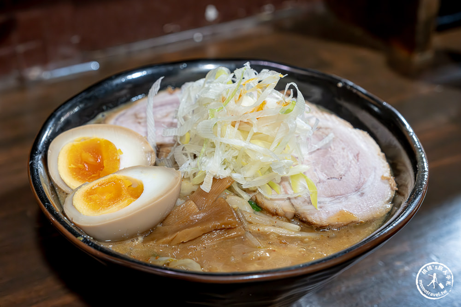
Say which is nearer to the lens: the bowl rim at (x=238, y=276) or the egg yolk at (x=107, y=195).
the bowl rim
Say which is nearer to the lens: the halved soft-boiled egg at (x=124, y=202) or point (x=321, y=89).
the halved soft-boiled egg at (x=124, y=202)
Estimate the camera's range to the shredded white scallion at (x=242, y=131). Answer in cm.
33.9 cm
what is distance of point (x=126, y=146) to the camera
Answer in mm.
354 mm
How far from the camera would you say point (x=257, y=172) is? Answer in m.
0.332 m
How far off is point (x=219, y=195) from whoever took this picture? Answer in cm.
33.0 cm
